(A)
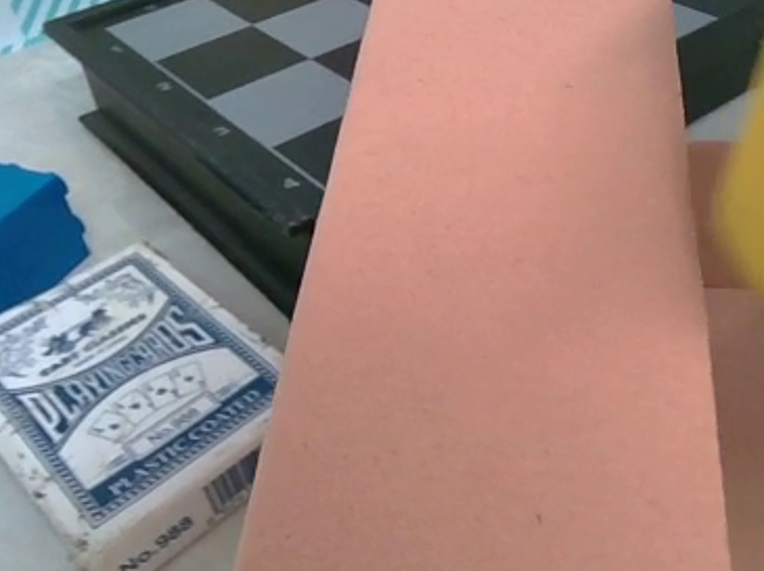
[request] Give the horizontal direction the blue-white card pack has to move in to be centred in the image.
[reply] right
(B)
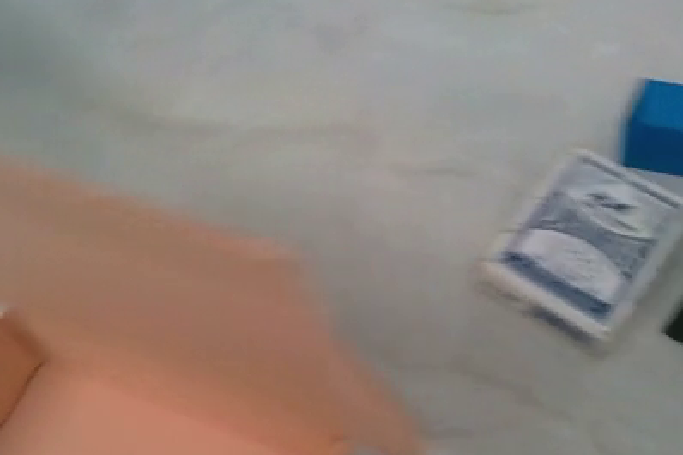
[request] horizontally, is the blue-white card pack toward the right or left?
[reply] right
